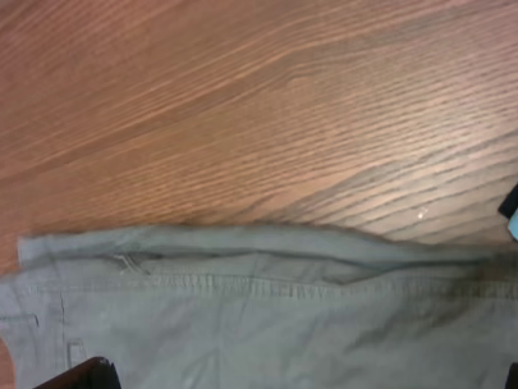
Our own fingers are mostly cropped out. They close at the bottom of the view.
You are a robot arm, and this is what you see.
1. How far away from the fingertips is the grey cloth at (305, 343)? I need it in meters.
Approximately 0.229m.
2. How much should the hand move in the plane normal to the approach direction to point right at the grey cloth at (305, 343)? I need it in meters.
Left by 0.006m; down by 0.141m.
